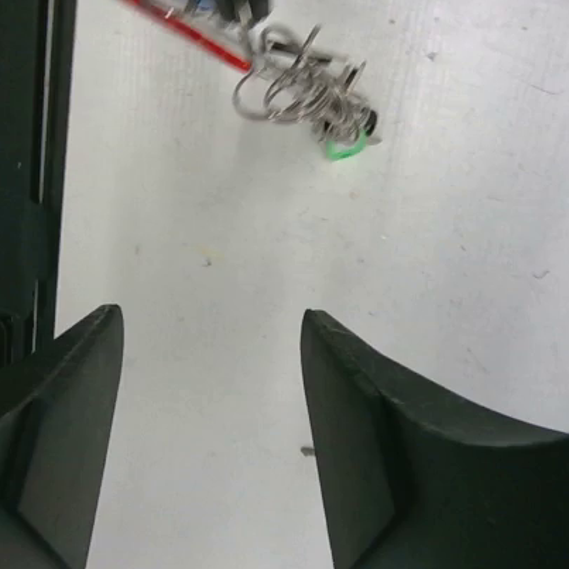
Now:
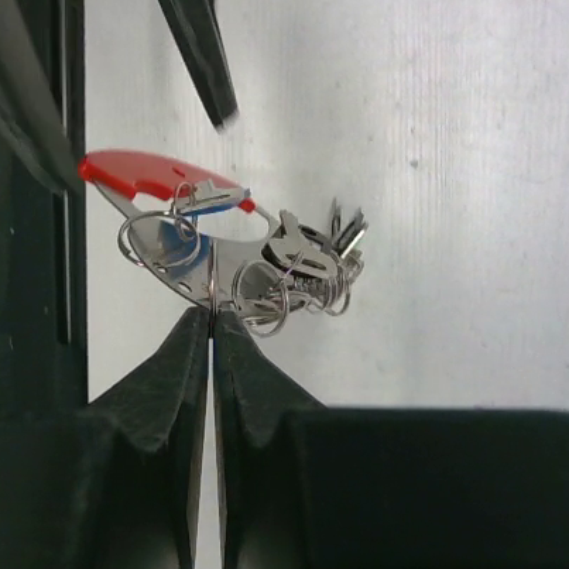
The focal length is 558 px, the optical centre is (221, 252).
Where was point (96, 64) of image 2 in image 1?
out of view
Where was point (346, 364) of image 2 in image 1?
[327, 254]
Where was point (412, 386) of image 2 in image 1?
[388, 280]
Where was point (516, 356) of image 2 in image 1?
[490, 262]
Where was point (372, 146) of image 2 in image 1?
[392, 30]
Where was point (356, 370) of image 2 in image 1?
[336, 260]
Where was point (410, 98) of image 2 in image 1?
out of view
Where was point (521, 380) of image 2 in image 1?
[490, 285]
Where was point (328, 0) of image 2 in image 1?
out of view
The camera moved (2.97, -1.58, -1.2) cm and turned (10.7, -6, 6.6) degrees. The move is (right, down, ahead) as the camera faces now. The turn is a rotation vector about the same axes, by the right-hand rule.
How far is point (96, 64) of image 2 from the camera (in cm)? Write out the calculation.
Match in image 1: out of view, so can't triangulate
Depth by eye ≈ 38.8 cm
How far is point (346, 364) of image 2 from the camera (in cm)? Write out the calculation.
Match in image 1: (327, 254)
Lens distortion: small
Without the rotation = (327, 254) rotated by (-10.7, 6, -6.6) degrees = (397, 344)
Parallax in x = 397 − 346 = 51 px
Pixels from centre = 397 − 221 = 176 px
Depth = (focal length × move right − pixels from centre × move ahead) / parallax = (558 × 2.97 − 176 × (-1.2)) / 51 = (1657.26 − (-211.2)) / 51 = 1868.46 / 51 = 36.6 cm
